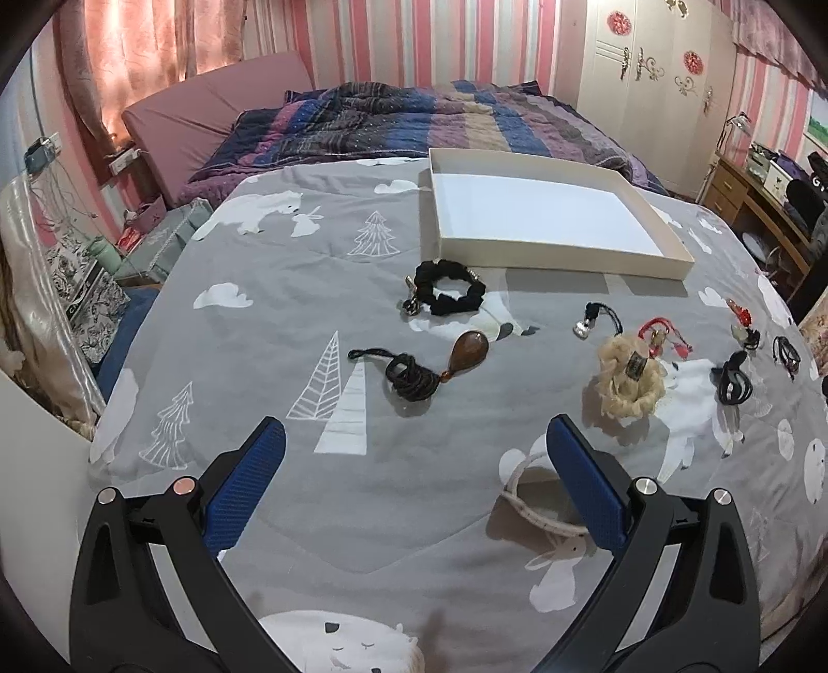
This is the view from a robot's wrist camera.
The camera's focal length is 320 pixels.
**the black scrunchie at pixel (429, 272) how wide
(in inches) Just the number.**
2.4

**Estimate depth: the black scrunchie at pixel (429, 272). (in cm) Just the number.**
27.8

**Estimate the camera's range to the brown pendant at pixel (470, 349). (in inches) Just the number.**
9.4

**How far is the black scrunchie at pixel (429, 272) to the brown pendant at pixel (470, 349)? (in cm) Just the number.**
8.2

